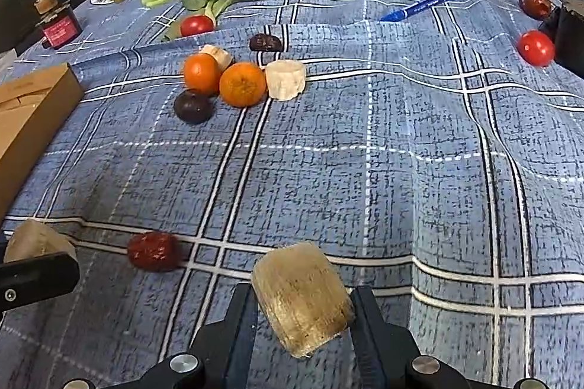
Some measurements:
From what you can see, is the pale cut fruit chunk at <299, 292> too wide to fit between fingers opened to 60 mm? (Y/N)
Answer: N.
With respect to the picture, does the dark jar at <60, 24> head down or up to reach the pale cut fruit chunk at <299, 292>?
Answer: Down.
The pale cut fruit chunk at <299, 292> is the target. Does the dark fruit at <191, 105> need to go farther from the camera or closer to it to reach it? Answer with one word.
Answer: Closer.
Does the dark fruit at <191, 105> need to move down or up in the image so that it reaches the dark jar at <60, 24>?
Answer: Up.
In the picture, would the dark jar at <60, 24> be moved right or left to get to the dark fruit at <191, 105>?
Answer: Right.
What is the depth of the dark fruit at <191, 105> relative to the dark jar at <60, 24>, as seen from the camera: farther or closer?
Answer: Closer.
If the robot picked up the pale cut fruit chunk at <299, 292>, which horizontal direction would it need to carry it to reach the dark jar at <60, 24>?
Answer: Left.
